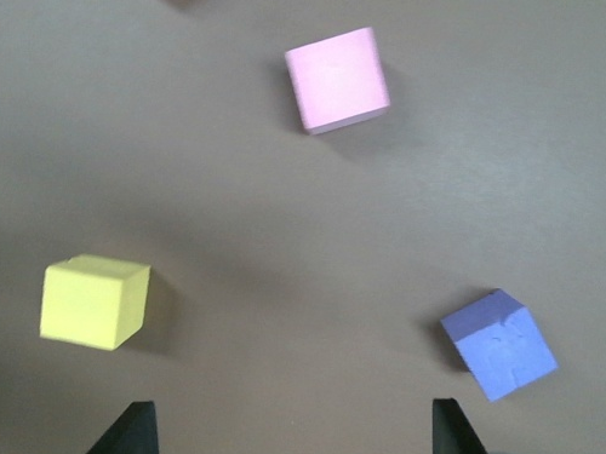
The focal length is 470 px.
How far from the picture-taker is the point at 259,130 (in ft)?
1.362

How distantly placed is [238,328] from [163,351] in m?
0.075

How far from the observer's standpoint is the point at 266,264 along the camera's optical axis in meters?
0.428

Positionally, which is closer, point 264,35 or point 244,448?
point 264,35

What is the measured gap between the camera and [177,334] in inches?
17.34

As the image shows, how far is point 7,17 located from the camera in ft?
1.379

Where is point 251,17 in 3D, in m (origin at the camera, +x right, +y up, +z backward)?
(-0.044, 0.180, -0.406)

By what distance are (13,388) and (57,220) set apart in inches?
6.72

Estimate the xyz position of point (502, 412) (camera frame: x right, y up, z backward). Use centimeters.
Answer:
(18.7, -17.4, -42.7)

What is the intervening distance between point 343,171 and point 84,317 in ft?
0.802

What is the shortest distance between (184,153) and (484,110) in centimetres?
26.4

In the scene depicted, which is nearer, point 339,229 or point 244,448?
point 339,229

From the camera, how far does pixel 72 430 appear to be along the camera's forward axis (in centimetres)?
45.9

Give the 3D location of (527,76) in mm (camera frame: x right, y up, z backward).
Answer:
(193, 129, -393)

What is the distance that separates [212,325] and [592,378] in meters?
0.355

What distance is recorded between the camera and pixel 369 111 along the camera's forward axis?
34.8 centimetres

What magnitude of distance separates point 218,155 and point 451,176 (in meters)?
0.206

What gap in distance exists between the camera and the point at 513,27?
1.278 ft

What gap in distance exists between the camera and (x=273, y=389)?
1.444ft

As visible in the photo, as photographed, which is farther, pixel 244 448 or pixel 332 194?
pixel 244 448

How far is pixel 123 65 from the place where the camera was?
0.418m
